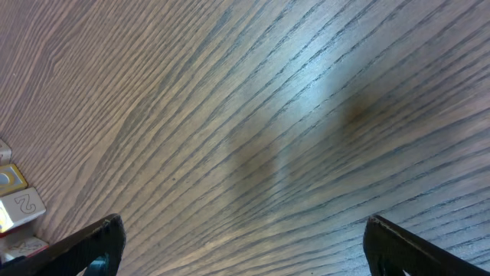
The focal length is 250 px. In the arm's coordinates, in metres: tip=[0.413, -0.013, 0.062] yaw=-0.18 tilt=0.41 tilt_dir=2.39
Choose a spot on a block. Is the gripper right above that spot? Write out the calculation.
Block: at (23, 207)
Where the gripper would land: (280, 171)
Gap right in the picture ≈ -0.258 m
Gap up in the picture ≈ -0.069 m
Picture right, in the arm's axes = (cos(yaw), sin(yaw)) = (cos(-0.18), sin(-0.18)) = (0.984, -0.179)
Picture up, in the arm's axes = (-sin(yaw), cos(yaw)) = (0.179, 0.984)
Move = gap right × picture right + gap up × picture up = -0.258 × (0.984, -0.179) + (-0.069) × (0.179, 0.984) = (-0.266, -0.022) m
Goal = tip + move = (0.413, -0.013) + (-0.266, -0.022) = (0.147, -0.035) m
Length of the move = √((-0.266)² + (-0.022)²) = 0.267 m
Lined up (within 0.02 m)? 0.267 ≥ 0.02, so no
